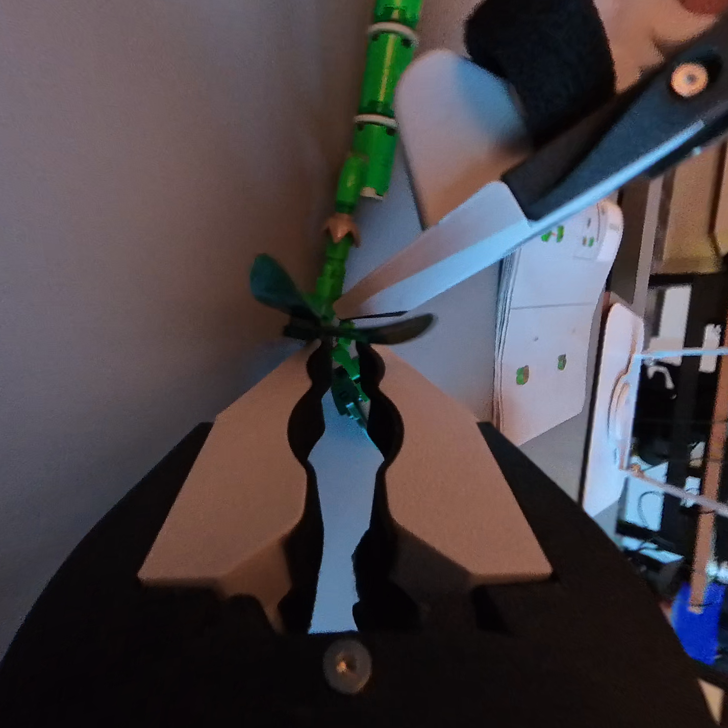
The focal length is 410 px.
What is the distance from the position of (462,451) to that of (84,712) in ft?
0.234

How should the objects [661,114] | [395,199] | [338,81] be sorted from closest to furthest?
[661,114] < [338,81] < [395,199]

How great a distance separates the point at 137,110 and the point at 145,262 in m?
0.038

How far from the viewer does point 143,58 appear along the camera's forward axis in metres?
0.107

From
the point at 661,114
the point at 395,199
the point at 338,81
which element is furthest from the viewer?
the point at 395,199

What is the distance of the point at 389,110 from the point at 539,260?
0.177 metres

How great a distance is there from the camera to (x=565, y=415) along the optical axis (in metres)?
0.360

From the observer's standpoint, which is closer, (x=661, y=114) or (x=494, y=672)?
(x=494, y=672)

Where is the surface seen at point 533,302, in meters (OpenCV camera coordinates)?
(0.114, -0.041, 0.283)

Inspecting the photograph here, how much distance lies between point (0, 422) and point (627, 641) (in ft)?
0.413

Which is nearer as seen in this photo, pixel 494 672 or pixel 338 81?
pixel 494 672

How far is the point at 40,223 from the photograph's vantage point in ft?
0.308

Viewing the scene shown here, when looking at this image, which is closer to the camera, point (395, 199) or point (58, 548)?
point (58, 548)

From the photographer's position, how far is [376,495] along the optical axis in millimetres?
76

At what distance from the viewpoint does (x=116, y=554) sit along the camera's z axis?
0.065 meters

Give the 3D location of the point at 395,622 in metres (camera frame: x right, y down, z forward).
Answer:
(0.014, 0.118, 0.183)

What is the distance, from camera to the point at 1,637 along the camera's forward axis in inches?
3.65

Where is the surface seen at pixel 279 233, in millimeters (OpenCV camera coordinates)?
(-29, -43, 140)

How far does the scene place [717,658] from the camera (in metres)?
1.520

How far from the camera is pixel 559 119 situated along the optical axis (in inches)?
4.10

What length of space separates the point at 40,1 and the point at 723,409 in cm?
166.8

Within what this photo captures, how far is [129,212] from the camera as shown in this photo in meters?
0.107

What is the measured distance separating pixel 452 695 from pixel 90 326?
0.354 ft
